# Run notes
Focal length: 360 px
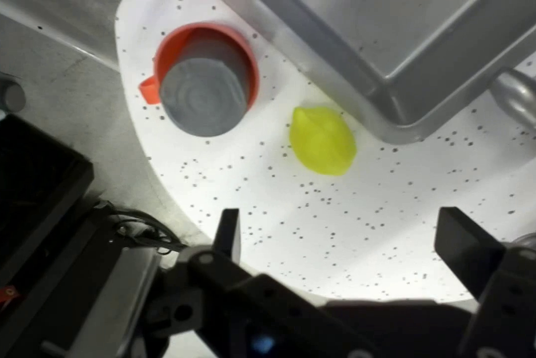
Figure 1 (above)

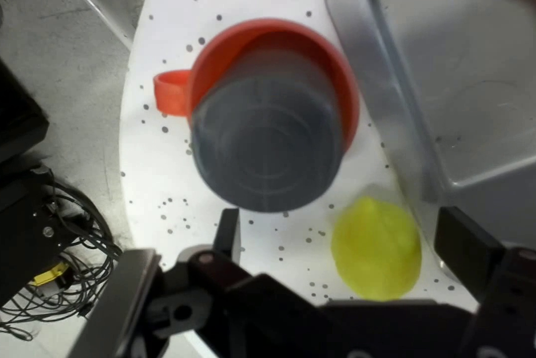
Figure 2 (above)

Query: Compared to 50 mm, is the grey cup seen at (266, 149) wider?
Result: no
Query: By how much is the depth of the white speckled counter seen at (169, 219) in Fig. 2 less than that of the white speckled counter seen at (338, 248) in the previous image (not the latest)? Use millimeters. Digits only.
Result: 118
